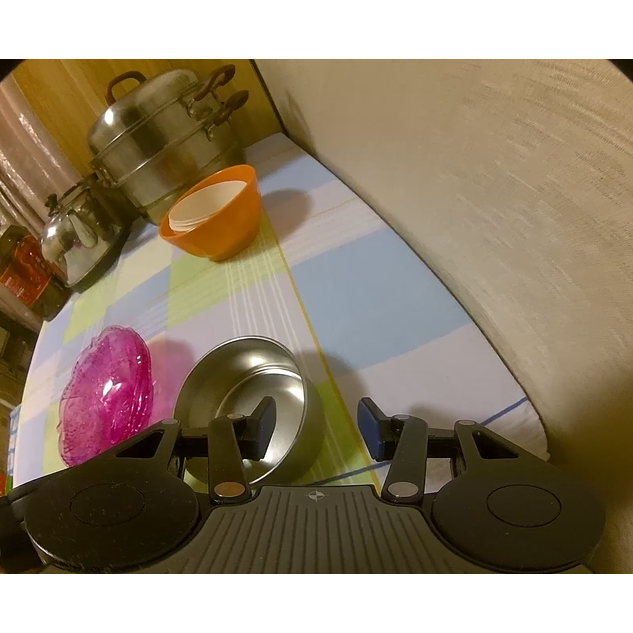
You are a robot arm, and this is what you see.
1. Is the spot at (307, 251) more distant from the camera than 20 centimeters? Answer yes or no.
yes
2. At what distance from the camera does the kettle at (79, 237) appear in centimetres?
45.8 centimeters
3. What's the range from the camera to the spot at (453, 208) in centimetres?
17.5 centimeters
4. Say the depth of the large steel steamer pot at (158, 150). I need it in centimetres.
37.4 centimeters
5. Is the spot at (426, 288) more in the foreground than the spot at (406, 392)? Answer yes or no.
no
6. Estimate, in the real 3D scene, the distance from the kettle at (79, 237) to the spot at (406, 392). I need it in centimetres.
65.7 centimeters
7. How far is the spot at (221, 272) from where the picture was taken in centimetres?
35.5 centimeters
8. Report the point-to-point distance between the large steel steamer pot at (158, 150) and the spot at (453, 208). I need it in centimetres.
45.4 centimeters
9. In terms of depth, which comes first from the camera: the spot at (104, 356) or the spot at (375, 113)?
the spot at (375, 113)
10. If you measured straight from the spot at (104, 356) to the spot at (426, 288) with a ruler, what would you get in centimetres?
36.7 centimeters
